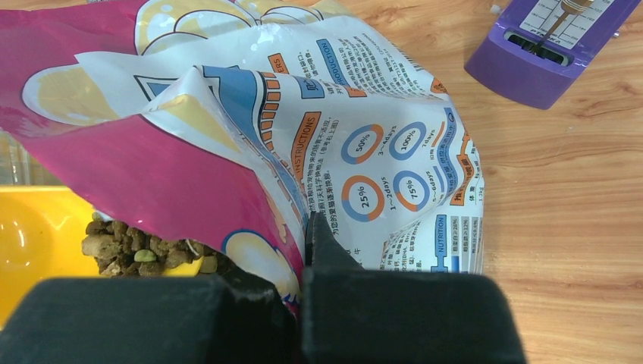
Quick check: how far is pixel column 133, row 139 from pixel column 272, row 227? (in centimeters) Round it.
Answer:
It's about 4 cm.
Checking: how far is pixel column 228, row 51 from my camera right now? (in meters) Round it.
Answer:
0.16 m or so.
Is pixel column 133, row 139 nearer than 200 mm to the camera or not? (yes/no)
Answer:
Yes.
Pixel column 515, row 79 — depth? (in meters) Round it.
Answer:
I'd say 0.30 m.
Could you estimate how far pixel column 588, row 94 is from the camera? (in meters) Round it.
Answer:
It's about 0.31 m away.
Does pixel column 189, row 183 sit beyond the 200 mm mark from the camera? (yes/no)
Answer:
No.
